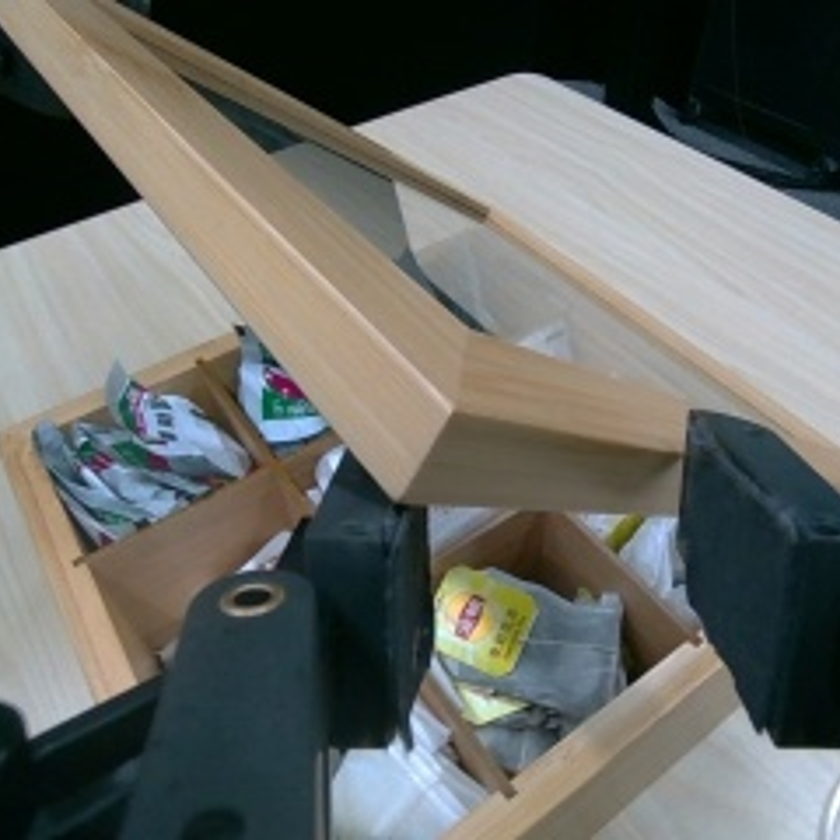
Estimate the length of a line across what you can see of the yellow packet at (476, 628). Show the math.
Actual size ≈ 2.7 cm
Edge pixels: (462, 662), (496, 582)
Size in the image = sqrt((496 - 462)^2 + (662 - 582)^2) = 87 px
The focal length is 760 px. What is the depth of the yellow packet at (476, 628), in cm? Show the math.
Distance from the camera = focal length * actual size / size in the image = 760 * 2.7 / 87 = 23.6 cm
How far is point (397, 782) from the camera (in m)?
0.212
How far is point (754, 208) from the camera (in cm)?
52.3
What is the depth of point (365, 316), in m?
0.082
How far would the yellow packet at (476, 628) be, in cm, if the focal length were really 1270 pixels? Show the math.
Distance from the camera = focal length * actual size / size in the image = 1270 * 2.7 / 87 = 39.4 cm
